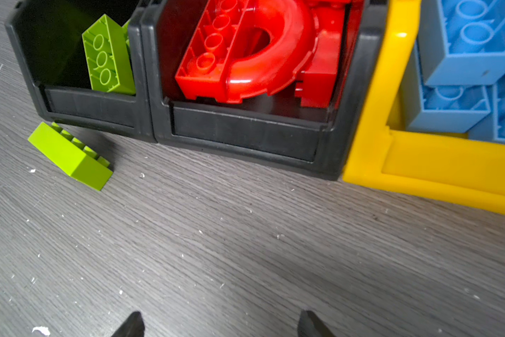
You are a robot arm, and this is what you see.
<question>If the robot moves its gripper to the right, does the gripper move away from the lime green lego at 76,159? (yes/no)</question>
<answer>Yes</answer>
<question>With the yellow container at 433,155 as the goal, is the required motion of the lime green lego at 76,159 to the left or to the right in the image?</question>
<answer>Right</answer>
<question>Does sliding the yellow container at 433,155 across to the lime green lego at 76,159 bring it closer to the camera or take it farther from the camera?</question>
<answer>Farther</answer>
